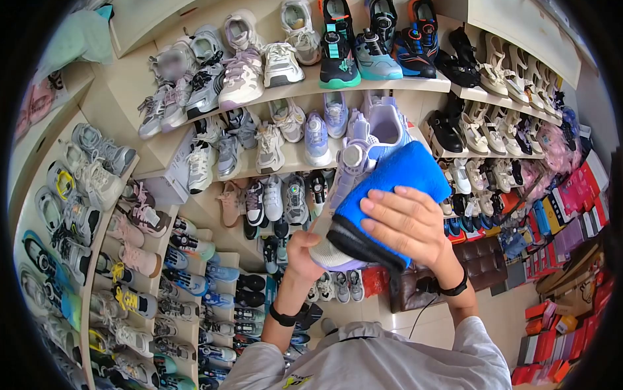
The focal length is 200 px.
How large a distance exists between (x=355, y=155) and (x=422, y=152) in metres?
0.081

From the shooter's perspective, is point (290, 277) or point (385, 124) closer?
point (385, 124)

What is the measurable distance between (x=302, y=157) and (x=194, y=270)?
28.47 inches

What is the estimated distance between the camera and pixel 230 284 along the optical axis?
1.057m

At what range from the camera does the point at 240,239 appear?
1.168 metres

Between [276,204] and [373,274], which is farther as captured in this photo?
[373,274]

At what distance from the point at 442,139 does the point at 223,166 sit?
846mm

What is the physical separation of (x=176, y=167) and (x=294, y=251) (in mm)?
652

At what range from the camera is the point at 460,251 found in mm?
1165

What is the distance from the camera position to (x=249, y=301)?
1.152 metres

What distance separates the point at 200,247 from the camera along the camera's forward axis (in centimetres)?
80.1

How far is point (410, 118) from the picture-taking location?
786 mm

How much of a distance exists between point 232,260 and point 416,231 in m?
1.201

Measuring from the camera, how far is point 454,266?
26.6cm

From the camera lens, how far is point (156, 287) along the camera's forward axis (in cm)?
51.3

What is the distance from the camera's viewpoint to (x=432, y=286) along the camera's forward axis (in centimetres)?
31.7

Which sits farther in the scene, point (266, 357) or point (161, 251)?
point (161, 251)

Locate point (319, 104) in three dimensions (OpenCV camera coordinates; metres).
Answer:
(0.030, -0.373, 0.774)

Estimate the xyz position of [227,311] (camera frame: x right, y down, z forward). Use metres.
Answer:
(-0.498, 0.675, 0.966)

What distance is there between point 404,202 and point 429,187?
4.8 centimetres

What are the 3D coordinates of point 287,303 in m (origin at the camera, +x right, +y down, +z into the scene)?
(-0.047, 0.209, 0.350)

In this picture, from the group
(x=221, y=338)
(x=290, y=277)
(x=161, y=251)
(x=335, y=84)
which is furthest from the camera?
(x=221, y=338)

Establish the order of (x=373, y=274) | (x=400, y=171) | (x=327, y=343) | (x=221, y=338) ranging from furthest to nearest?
(x=373, y=274), (x=221, y=338), (x=327, y=343), (x=400, y=171)
